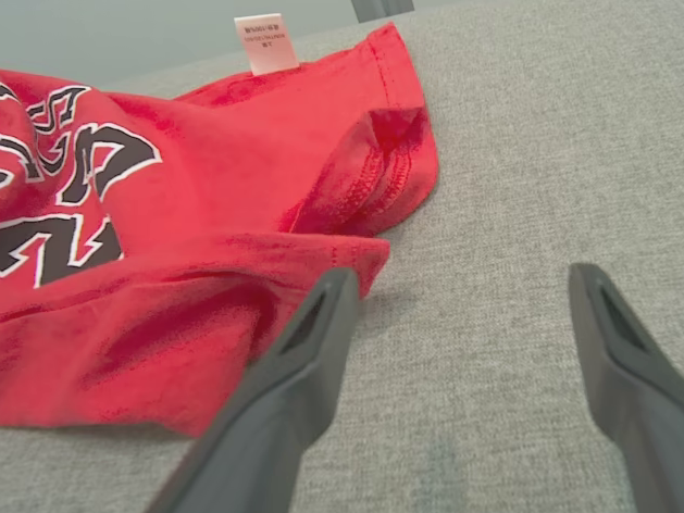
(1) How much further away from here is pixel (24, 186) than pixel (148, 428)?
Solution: Around 9.3 cm.
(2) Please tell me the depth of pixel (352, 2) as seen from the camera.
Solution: Around 66.7 cm.
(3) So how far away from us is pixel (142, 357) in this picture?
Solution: Around 16.3 cm.
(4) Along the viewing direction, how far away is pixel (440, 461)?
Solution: Around 13.9 cm.
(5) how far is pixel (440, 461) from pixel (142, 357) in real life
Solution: Around 8.7 cm.
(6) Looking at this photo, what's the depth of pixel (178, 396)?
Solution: Around 16.1 cm.
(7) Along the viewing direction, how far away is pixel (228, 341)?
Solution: Around 16.2 cm.
